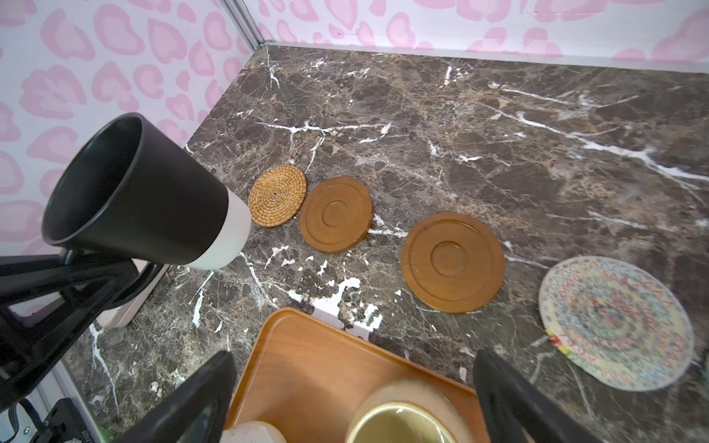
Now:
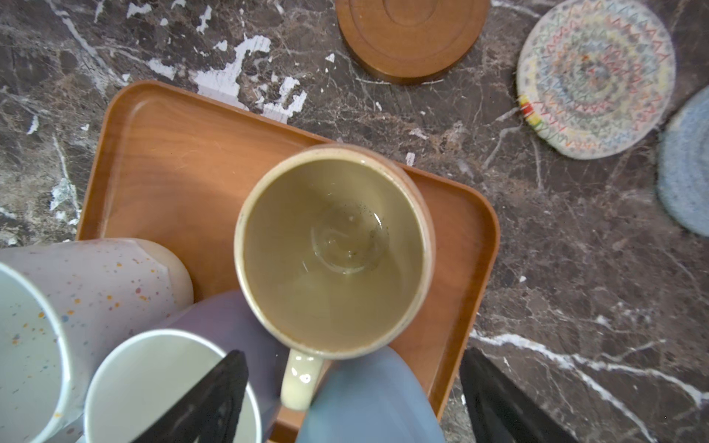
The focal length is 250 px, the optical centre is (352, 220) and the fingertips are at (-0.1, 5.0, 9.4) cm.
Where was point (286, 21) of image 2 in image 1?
[369, 269]
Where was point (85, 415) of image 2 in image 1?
out of view
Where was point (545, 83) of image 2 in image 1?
[566, 320]
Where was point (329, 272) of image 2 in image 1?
out of view
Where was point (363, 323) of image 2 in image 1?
out of view
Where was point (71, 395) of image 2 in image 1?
out of view
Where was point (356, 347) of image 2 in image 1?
out of view
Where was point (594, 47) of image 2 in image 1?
[600, 293]
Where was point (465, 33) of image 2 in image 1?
[491, 283]
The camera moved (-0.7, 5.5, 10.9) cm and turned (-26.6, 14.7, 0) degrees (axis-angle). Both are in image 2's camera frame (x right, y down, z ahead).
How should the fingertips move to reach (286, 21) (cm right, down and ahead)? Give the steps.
In image 1: (369, 269)
Lens distortion: small, but non-square pixels can throw off triangulation
Estimated depth: about 19.4 cm
Right of the camera: about -5.2 cm
Down from the camera: about -14.5 cm
From the fingertips = (right, down, depth) - fingertips = (-5.2, -14.5, 19.4) - (-0.1, 5.0, 9.4) = (-5.1, -19.5, 10.0) cm
Would the fingertips close on that exact spot? no
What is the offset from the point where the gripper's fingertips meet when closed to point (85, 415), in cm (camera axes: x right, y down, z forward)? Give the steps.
In image 1: out of view, so can't triangulate
Estimated depth: about 11.8 cm
Right of the camera: about -12.7 cm
Down from the camera: about 8.6 cm
From the fingertips = (right, down, depth) - fingertips = (-12.7, 8.6, 11.8) - (-0.1, 5.0, 9.4) = (-12.6, 3.6, 2.4) cm
Would the fingertips close on that exact spot? no
